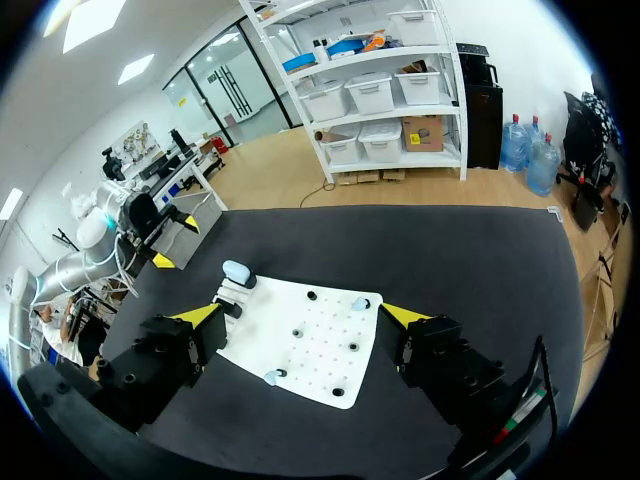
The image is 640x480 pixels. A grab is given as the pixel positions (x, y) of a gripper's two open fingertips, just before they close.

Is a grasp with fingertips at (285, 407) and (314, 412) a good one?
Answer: No

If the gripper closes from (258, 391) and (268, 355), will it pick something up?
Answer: No

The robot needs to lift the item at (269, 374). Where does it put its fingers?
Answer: [[260, 374], [296, 380]]

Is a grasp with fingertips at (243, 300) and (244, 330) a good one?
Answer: Yes

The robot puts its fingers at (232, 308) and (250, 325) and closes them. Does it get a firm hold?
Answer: Yes

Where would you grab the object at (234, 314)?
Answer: [[231, 324], [249, 304]]

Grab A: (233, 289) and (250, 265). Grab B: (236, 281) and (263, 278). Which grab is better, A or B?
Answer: A

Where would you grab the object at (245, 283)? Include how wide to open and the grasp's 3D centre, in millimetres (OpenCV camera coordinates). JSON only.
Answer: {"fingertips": [[235, 289], [249, 266]], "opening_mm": 48, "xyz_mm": [-112, 77, 348]}

